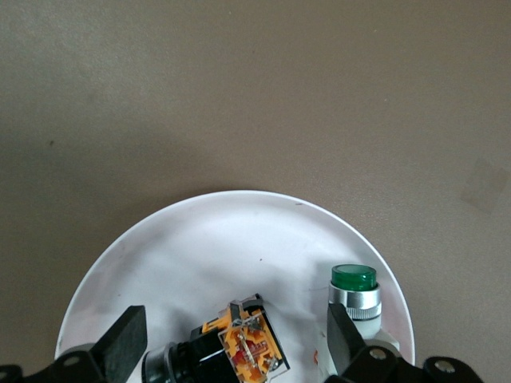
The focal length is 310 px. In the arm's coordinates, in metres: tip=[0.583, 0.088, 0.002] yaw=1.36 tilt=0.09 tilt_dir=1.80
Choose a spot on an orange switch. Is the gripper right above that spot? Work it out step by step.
Orange switch: pixel (243, 347)
Going straight down, the gripper lands at: (238, 311)
Offset right in the image ~ 0.002 m
Offset up in the image ~ -0.009 m
Image right, in the arm's axes = (cos(yaw), sin(yaw)) = (cos(1.36), sin(1.36)) = (0.209, 0.978)
Image up, in the arm's axes = (-sin(yaw), cos(yaw)) = (-0.978, 0.209)
Move = offset right * image right + offset up * image up = 0.002 * (0.209, 0.978) + (-0.009) * (-0.978, 0.209) = (0.009, 0.000) m
New position = tip + move = (0.583, 0.088) + (0.009, 0.000) = (0.592, 0.088) m
Length of the move = sqrt(0.009**2 + 0.000**2) = 0.009 m
Lined up (within 0.02 m)? 0.009 < 0.02, so yes
